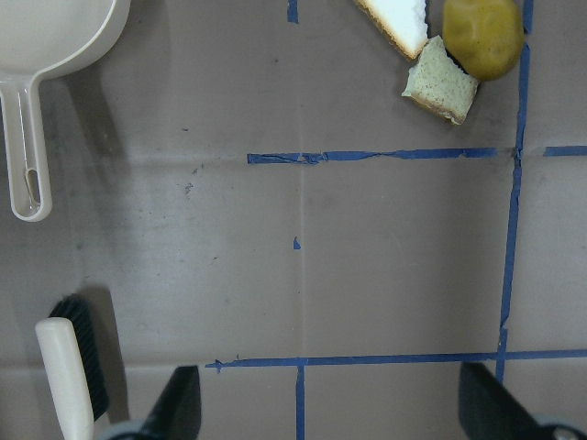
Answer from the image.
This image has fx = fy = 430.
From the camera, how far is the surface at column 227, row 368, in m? 0.505 m
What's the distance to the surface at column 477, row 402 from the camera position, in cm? 13.1 cm
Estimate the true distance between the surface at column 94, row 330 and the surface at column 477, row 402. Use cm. 47.0 cm
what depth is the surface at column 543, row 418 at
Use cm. 52.0 cm
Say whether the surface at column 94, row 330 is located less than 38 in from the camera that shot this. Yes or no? Yes
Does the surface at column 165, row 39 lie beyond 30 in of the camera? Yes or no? No
